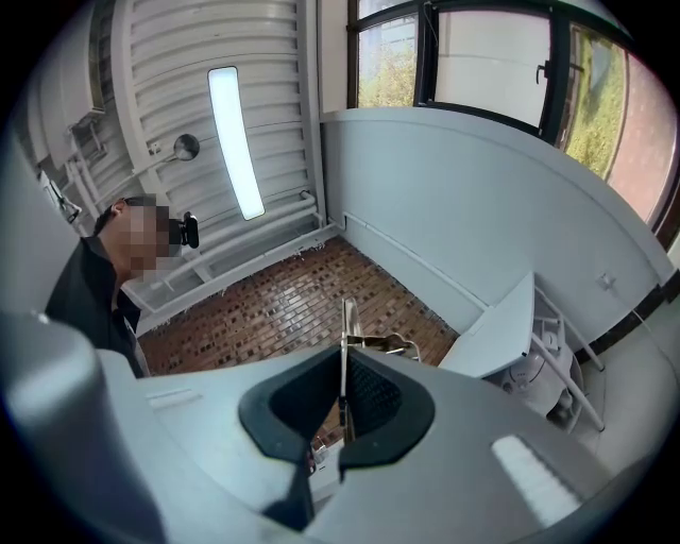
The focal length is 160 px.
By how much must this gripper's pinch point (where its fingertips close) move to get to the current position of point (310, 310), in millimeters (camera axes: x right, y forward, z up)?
(-276, 1204, -321)

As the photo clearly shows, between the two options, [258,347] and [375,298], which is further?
[375,298]

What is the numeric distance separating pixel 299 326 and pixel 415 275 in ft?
3.462

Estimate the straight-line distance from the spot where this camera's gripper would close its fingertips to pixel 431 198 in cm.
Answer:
107.2

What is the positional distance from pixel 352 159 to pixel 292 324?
1.506m

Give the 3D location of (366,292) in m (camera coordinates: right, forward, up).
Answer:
(0.198, 1.437, -0.239)

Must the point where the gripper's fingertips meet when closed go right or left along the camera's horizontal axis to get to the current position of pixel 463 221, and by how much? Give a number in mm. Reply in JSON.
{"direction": "right", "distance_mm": 699}

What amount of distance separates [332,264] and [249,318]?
3.144ft

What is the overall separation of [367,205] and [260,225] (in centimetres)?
111.3

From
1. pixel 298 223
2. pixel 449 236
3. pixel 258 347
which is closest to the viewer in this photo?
pixel 449 236

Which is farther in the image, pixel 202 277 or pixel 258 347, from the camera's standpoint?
pixel 202 277

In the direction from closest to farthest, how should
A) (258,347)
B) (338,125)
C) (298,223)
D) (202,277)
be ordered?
1. (258,347)
2. (338,125)
3. (202,277)
4. (298,223)

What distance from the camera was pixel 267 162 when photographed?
1.415 meters

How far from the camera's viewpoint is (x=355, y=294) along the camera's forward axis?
142.3 centimetres

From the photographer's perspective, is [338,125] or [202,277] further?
[202,277]

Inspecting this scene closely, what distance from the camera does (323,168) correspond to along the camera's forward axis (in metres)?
1.678

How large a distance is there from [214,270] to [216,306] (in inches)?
22.79

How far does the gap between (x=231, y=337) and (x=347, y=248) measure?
1.488 meters

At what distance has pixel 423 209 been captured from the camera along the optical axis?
976mm

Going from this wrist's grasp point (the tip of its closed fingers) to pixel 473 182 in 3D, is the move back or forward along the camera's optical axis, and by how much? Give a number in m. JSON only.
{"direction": "forward", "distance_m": 0.535}

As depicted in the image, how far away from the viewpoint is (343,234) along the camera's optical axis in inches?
77.81

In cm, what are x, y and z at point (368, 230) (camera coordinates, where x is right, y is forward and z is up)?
(23.7, 155.9, 36.4)

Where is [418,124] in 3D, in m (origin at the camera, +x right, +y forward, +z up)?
(0.430, 0.703, 0.828)

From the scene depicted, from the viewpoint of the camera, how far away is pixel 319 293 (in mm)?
1433

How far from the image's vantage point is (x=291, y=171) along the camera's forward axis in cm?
163.3

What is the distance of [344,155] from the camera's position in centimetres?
131.7

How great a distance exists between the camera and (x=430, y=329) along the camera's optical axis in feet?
3.839
